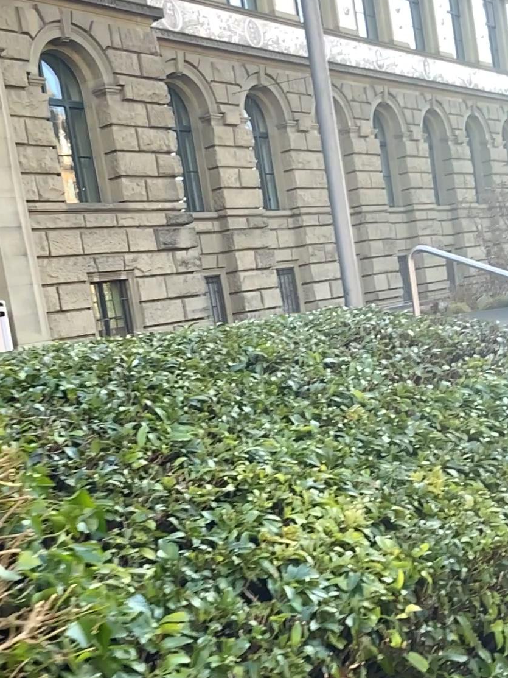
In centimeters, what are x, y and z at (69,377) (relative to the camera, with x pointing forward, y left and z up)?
(313, 60, -13)

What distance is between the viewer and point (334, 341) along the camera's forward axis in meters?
4.31

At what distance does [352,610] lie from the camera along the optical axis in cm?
234

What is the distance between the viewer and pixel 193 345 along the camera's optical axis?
151 inches

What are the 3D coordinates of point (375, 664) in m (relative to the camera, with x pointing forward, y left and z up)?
(2.37, -0.30, -0.81)

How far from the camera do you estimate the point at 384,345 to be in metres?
4.41

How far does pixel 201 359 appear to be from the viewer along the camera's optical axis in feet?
11.9

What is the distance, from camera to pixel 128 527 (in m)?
2.39

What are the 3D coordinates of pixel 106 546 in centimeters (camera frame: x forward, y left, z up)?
(237, 37, -51)

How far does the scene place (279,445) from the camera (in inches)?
119

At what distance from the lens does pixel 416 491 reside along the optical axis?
307cm

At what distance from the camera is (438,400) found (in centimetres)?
387

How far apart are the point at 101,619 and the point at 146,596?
15.1 inches
